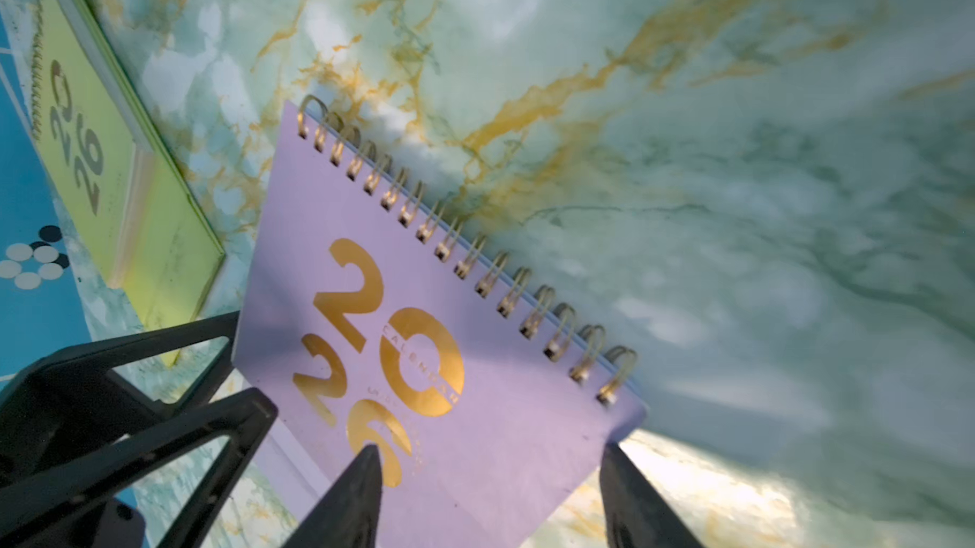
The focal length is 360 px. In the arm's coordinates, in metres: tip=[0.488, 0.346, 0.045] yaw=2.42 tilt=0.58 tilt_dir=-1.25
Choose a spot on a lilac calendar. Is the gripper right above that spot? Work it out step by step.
Lilac calendar: at (447, 390)
Going straight down, the gripper lands at: (511, 427)
Gap right in the image ≈ -0.024 m
Gap up in the image ≈ 0.006 m
Image right, in the arm's axes = (cos(yaw), sin(yaw)) = (cos(2.42), sin(2.42)) = (-0.751, 0.661)
Image up, in the arm's axes = (-sin(yaw), cos(yaw)) = (-0.661, -0.751)
Move = gap right * image right + gap up * image up = -0.024 * (-0.751, 0.661) + 0.006 * (-0.661, -0.751) = (0.014, -0.020) m
New position = tip + move = (0.488, 0.346) + (0.014, -0.020) = (0.502, 0.326) m
Distance to move = sqrt(0.014^2 + (-0.020)^2) = 0.024 m
Lined up (within 0.02 m)? 0.024 >= 0.02, so no
